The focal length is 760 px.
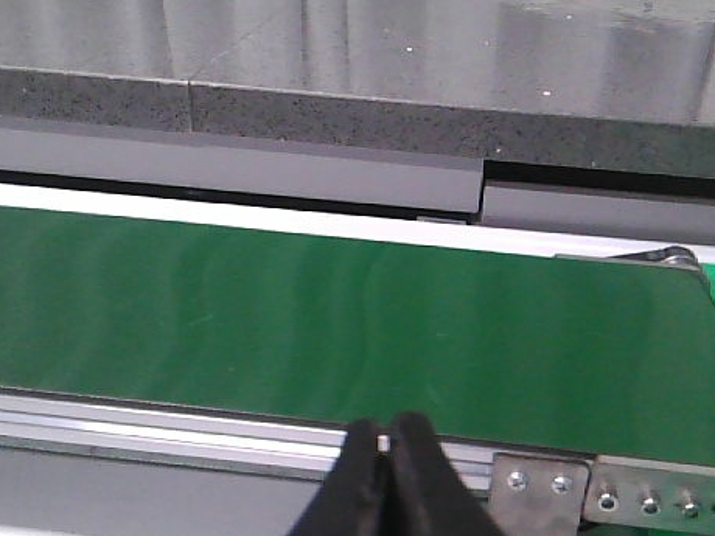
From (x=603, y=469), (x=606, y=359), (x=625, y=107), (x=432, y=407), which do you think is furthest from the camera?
(x=625, y=107)

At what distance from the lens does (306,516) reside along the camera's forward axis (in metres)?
0.085

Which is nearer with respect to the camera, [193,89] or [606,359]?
[606,359]

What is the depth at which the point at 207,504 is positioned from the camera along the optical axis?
0.339 metres

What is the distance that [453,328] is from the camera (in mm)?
338

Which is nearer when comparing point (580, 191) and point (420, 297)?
point (420, 297)

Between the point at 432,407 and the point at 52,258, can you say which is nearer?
the point at 432,407

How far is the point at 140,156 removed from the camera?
601mm

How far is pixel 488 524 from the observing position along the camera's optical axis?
0.083 meters

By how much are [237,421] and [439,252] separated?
0.525ft

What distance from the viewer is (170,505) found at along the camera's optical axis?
0.337m

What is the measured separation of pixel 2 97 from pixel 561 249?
0.431m

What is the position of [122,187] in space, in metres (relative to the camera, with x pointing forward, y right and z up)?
(0.615, -0.186, 0.064)

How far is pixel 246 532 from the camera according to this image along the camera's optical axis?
326 mm

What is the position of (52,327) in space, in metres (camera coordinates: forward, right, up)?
(0.329, -0.128, -0.025)

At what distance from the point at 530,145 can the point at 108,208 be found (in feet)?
1.040

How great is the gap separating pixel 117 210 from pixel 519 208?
306 mm

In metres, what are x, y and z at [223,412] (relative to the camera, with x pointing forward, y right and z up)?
(0.285, -0.050, -0.053)

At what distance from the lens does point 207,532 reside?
325 millimetres

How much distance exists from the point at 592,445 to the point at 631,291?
4.78 inches

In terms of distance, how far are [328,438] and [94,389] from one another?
0.091 metres

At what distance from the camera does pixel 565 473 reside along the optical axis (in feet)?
0.888

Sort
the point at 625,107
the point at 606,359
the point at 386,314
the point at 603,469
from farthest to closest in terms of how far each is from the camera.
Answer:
the point at 625,107, the point at 386,314, the point at 606,359, the point at 603,469
